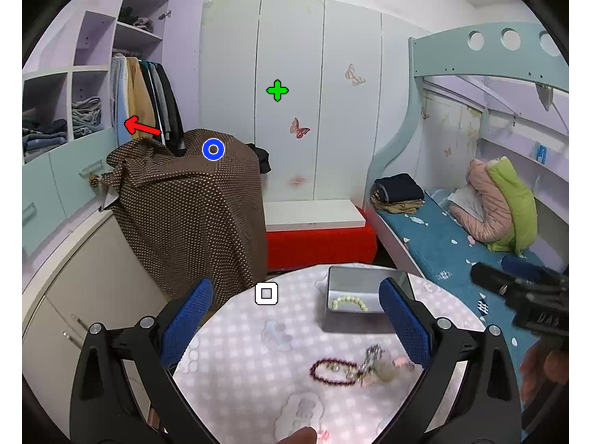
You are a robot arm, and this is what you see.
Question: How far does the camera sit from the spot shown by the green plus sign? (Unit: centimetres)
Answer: 108.1

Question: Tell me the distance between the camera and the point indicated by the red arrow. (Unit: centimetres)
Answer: 59.2

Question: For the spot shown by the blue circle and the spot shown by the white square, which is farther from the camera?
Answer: spot shown by the blue circle

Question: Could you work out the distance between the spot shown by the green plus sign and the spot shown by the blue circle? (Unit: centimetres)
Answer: 61.4

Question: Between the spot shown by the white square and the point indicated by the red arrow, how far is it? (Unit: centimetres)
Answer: 86.9

